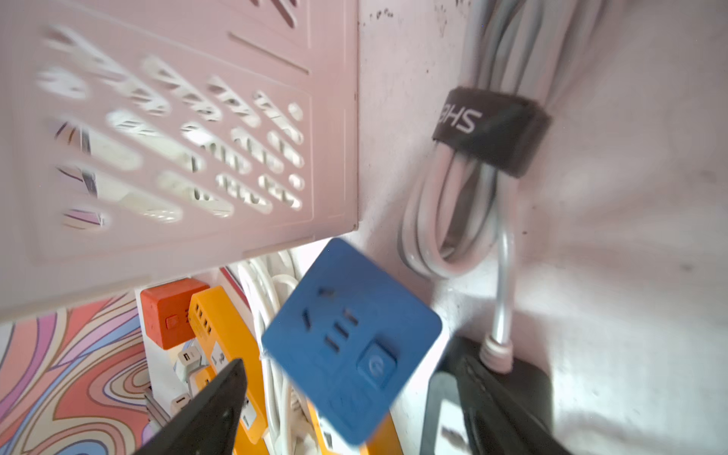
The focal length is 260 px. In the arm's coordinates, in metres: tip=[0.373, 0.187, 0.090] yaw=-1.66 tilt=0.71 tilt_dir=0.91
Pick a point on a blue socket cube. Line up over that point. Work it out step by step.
Blue socket cube: at (350, 334)
Where the gripper would land: (394, 336)
Gap right in the picture ≈ -0.019 m
Gap up in the picture ≈ -0.002 m
Picture right, in the arm's axes = (cos(yaw), sin(yaw)) = (cos(-1.66), sin(-1.66)) = (-0.089, -0.996)
Picture up, in the arm's axes = (-sin(yaw), cos(yaw)) = (0.996, -0.089)
Move = gap right * picture right + gap up * picture up = -0.019 * (-0.089, -0.996) + (-0.002) * (0.996, -0.089) = (0.000, 0.019) m
New position = tip + move = (0.373, 0.187) + (0.000, 0.019) = (0.373, 0.206) m
Distance to move = sqrt(0.000^2 + 0.019^2) = 0.019 m
Already lined up (within 0.02 m)? 0.019 < 0.02, so yes
